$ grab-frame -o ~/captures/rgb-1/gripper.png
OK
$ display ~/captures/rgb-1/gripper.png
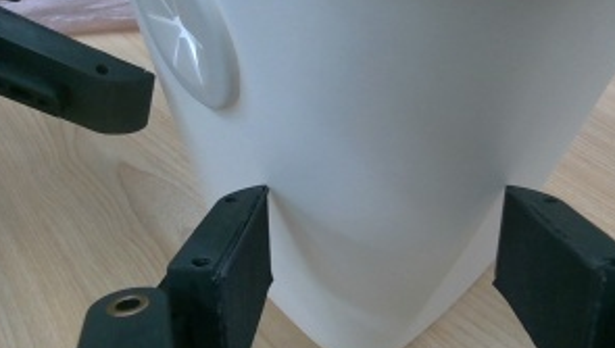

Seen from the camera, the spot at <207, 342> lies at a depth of 7.2 centimeters.
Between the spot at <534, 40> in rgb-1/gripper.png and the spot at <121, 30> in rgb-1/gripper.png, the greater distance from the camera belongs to the spot at <121, 30> in rgb-1/gripper.png.
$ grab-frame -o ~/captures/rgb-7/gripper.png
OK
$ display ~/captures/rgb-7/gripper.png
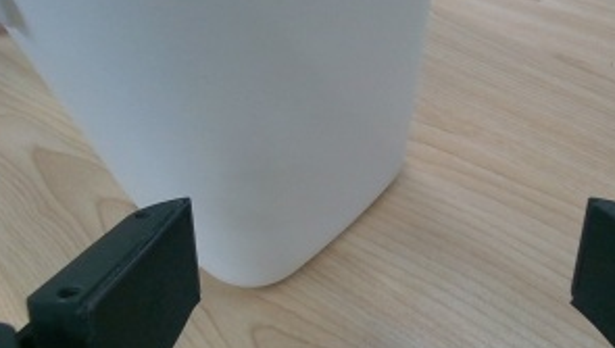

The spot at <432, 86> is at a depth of 24.4 centimeters.
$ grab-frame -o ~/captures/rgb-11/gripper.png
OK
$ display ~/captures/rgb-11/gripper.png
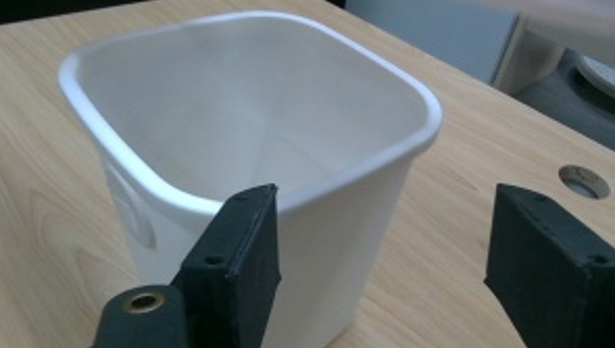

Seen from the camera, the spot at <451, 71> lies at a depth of 56.5 centimeters.
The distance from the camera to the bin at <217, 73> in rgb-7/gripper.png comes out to 9.1 centimeters.
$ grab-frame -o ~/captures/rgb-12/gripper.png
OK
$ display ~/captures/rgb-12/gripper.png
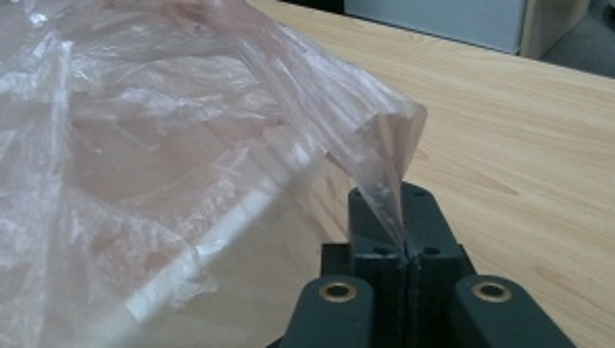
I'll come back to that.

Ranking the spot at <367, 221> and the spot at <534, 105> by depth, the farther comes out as the spot at <534, 105>.
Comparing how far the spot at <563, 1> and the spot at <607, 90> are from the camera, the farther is the spot at <563, 1>.
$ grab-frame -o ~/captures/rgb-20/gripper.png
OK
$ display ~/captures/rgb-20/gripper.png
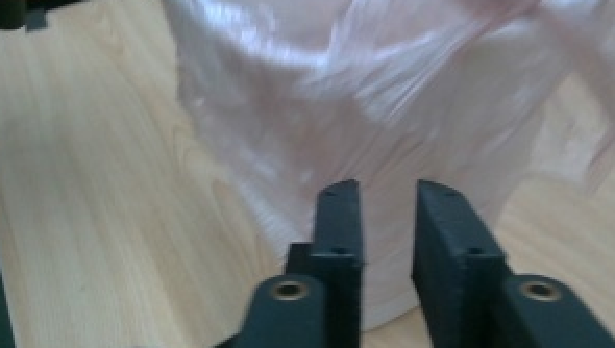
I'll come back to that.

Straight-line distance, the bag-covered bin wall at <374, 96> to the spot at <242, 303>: 16.5 centimeters.
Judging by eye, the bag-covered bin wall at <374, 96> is 10.6 centimeters from the camera.
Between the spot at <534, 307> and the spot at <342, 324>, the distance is 3.0 centimeters.
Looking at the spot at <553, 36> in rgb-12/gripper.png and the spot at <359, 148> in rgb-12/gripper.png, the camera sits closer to the spot at <359, 148> in rgb-12/gripper.png.
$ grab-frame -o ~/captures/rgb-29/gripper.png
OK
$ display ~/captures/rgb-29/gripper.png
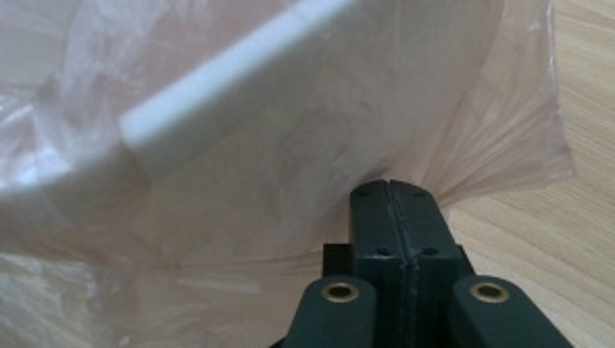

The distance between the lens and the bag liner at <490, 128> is 11.9 centimeters.
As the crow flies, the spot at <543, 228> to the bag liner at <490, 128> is 10.4 centimeters.
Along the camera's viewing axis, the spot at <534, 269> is 18.7 centimeters out.
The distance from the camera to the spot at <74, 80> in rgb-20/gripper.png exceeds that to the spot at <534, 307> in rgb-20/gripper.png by 35.4 centimeters.
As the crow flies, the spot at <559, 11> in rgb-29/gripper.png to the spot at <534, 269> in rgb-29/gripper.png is 18.4 centimeters.
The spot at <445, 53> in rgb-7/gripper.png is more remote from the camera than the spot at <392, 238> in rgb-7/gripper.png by 8.1 centimeters.
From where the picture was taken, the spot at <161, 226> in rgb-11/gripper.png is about 16.1 centimeters away.
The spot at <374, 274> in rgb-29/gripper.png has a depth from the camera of 7.7 centimeters.
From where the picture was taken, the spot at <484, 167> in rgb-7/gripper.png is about 20.3 centimeters away.
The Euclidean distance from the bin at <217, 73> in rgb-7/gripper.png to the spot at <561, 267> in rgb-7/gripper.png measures 14.9 centimeters.
